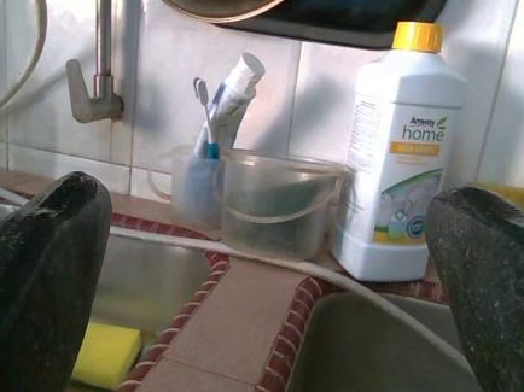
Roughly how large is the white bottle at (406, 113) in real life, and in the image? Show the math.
Actual span ≈ 22.7 cm
Edge pixels: (381, 280), (420, 23)
Span in pixels = sqrt((420 - 381)^2 + (280 - 23)^2) = 260 px
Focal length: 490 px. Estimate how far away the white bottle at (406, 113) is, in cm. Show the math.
Distance from the camera = focal length * actual span / span in pixels = 490 * 22.7 / 260 = 42.8 cm
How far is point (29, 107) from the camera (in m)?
0.633
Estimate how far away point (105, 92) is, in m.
0.554
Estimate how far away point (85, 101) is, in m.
0.524
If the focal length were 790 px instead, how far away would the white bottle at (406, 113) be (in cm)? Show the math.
Distance from the camera = focal length * actual span / span in pixels = 790 * 22.7 / 260 = 69.0 cm
